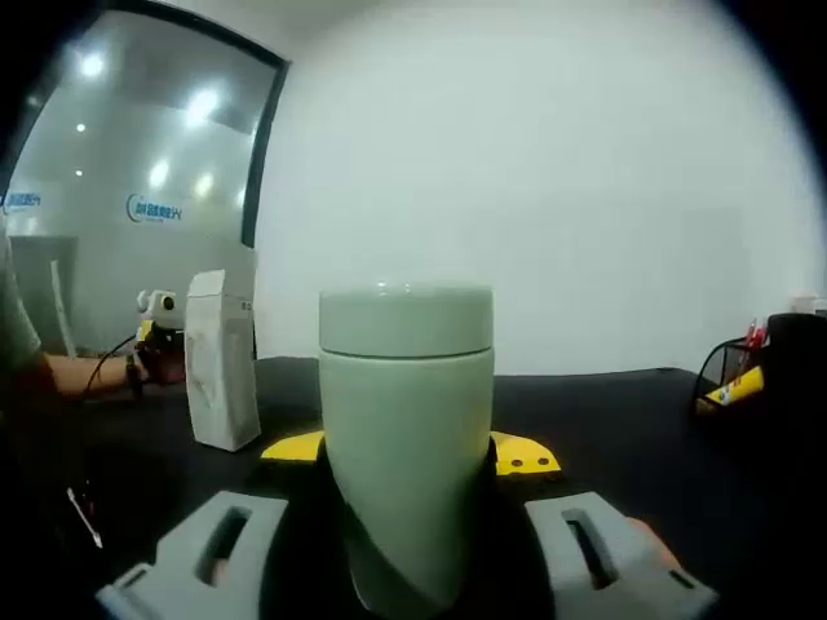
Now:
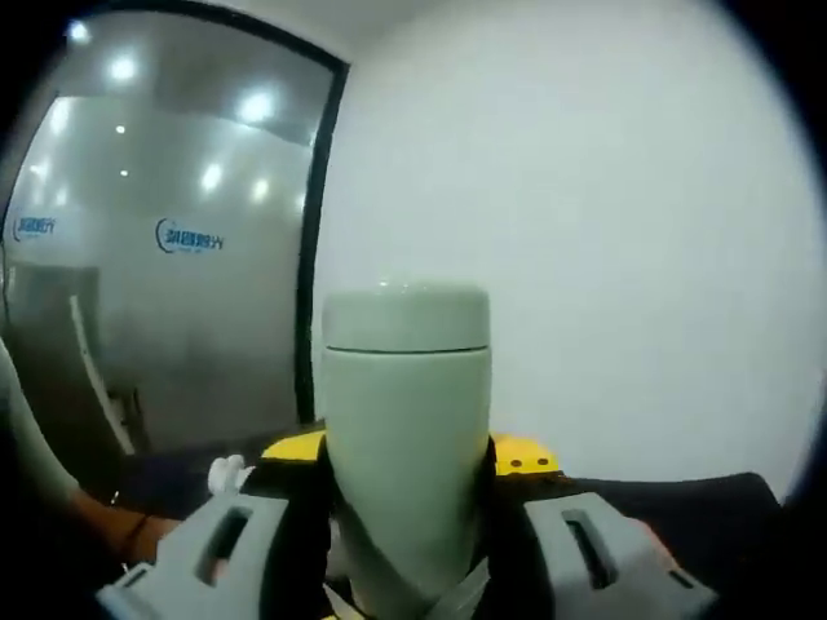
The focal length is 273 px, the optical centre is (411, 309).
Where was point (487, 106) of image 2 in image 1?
[392, 92]
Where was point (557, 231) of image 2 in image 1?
[436, 175]
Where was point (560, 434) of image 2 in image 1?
hidden
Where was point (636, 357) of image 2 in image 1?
[509, 258]
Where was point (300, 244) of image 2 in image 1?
[242, 217]
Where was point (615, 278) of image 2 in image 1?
[483, 201]
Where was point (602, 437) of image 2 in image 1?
[494, 331]
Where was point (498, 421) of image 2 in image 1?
hidden
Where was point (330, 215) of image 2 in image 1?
[267, 190]
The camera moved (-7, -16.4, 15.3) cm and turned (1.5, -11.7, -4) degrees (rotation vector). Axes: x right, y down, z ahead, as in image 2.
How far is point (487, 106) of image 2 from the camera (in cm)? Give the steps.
Match in image 1: (392, 92)
Lens distortion: too large to triangulate
Depth: about 53.9 cm
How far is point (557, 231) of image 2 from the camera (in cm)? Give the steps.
Match in image 1: (436, 175)
Lens distortion: too large to triangulate
Depth: about 46.1 cm
